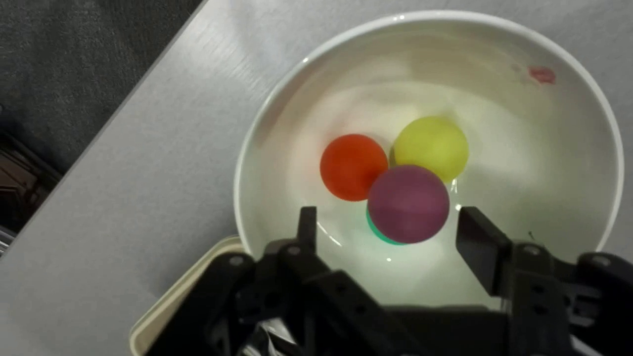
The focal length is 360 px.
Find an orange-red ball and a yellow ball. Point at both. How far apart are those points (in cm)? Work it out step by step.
Orange-red ball: at (352, 167), depth ≈ 20.8 cm
Yellow ball: at (431, 149), depth ≈ 20.1 cm
Gap in the image plane ≈ 4.4 cm
Depth gap = 20.8 - 20.1 = 0.7 cm
Distance = sqrt(gap in the image plane^2 + depth gap^2) = sqrt(4.4^2 + 0.7^2) = 4.5 cm
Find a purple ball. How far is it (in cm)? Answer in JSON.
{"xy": [408, 204], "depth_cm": 18.7}
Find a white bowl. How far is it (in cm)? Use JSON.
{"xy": [534, 154], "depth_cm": 19.6}
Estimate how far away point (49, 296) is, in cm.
32.6
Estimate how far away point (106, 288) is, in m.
0.317
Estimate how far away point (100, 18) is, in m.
1.000
